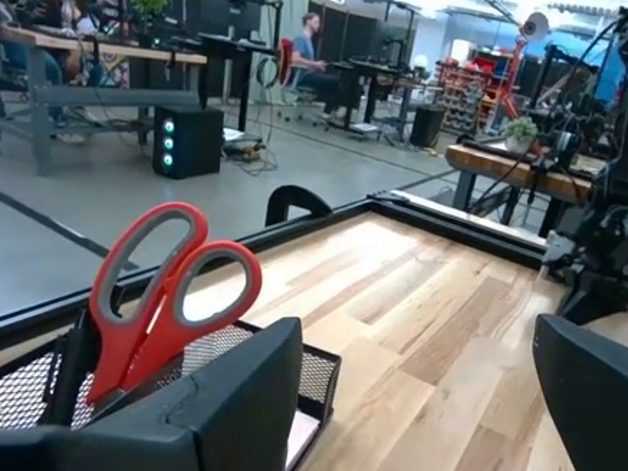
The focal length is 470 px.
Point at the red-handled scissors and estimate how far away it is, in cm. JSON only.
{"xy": [145, 338], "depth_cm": 22.3}
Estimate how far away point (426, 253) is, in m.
0.702
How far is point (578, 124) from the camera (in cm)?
171.5
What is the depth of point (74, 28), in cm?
302.0
